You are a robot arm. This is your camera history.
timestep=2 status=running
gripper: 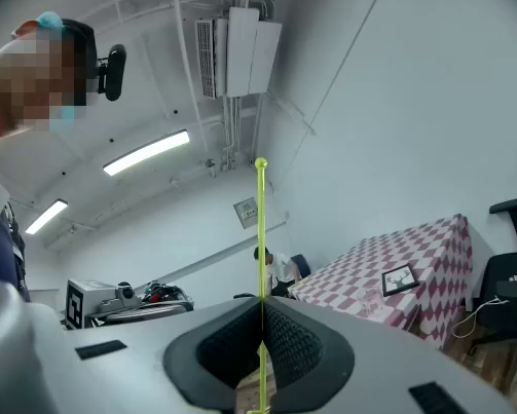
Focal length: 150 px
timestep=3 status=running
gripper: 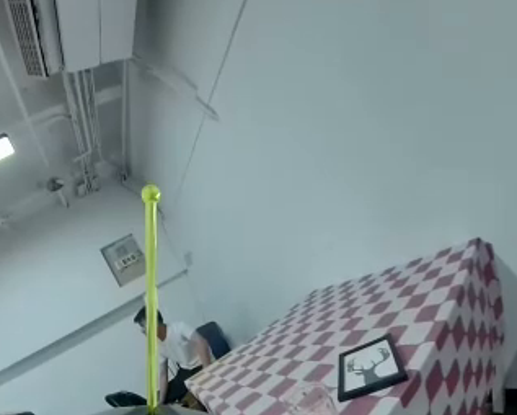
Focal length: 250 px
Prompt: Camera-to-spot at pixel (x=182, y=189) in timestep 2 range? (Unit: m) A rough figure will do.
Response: 3.2

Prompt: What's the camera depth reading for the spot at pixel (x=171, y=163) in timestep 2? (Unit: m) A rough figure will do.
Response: 2.8

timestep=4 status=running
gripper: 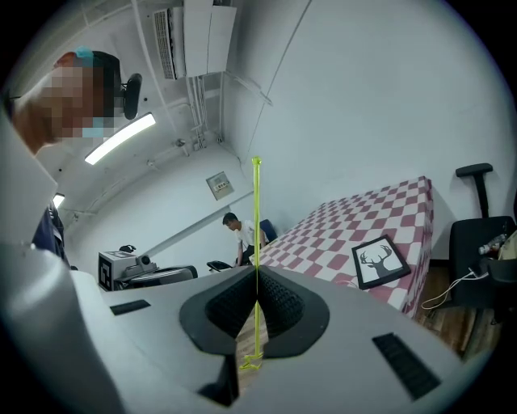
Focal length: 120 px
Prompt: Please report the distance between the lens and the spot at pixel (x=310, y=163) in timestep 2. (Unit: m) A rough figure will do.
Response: 1.9

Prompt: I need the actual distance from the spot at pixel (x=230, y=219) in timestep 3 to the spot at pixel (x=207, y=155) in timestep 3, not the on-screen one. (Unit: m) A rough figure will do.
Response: 0.5

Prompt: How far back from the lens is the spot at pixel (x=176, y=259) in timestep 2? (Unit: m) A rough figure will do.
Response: 2.8

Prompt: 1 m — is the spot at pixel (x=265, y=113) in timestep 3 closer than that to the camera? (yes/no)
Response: no

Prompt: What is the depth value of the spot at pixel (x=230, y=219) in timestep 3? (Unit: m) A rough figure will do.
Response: 2.0

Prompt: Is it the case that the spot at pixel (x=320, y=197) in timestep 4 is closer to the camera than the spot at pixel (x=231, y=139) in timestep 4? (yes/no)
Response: yes

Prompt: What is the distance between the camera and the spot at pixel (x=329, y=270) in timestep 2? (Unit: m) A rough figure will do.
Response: 1.2

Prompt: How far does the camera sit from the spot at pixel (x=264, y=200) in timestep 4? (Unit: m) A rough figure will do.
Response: 2.8

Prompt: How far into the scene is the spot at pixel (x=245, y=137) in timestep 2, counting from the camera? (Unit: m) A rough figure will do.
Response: 2.9

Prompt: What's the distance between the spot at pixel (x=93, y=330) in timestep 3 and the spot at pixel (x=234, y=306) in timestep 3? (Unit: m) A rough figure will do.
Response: 1.7

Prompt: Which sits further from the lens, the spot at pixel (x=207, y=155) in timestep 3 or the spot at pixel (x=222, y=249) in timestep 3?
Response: spot at pixel (x=222, y=249) in timestep 3

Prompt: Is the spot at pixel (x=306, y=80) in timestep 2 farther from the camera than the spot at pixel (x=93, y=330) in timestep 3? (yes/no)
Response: no

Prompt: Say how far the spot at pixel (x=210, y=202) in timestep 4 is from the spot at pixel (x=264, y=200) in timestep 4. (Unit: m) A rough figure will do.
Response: 1.2

